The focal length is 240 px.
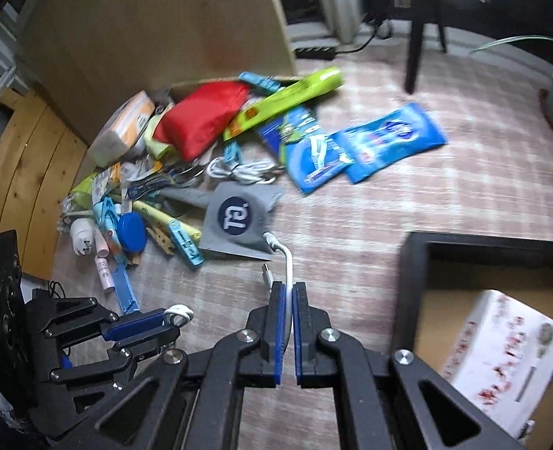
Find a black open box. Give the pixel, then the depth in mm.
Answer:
[417,262], 131 mm

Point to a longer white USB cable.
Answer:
(289, 271)

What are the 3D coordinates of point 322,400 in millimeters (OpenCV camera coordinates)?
(36, 140, 152)

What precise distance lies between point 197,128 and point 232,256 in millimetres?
140

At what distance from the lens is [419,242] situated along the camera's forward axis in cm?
13.3

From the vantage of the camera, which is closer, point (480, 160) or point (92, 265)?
point (480, 160)

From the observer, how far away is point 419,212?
0.572 feet

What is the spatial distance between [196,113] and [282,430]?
328 millimetres

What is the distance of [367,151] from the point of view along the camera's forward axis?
0.666 feet

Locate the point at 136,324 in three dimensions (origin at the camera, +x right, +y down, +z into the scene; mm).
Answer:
(-96, 67, 134)

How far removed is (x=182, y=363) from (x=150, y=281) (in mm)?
222

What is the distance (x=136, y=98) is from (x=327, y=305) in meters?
0.368

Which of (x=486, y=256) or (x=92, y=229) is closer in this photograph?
(x=486, y=256)

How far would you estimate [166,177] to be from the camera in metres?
0.254

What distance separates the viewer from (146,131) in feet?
0.899

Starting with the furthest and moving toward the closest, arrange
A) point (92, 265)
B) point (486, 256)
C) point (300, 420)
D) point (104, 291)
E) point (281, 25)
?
point (92, 265)
point (104, 291)
point (281, 25)
point (300, 420)
point (486, 256)

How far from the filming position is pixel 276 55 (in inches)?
9.70

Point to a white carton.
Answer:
(507, 360)

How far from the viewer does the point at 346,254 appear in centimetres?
18.6

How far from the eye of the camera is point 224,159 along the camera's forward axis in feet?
0.777
